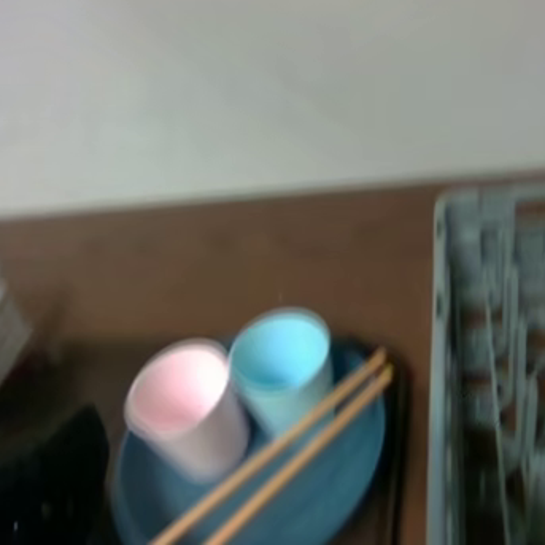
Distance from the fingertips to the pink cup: 34.3 cm.
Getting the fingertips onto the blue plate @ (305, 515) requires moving 2.9 cm to the left, 24.7 cm down and 18.3 cm forward.
